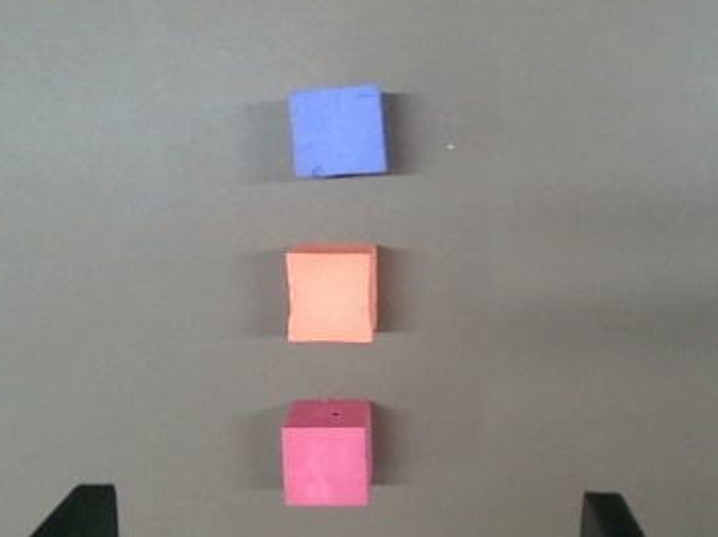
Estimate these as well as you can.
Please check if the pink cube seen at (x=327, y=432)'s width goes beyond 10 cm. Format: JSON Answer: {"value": false}
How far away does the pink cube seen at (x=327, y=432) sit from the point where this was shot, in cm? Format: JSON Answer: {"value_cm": 55.9}
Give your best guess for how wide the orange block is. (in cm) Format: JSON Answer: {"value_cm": 5.9}
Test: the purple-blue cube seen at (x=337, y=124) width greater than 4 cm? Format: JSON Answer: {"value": true}
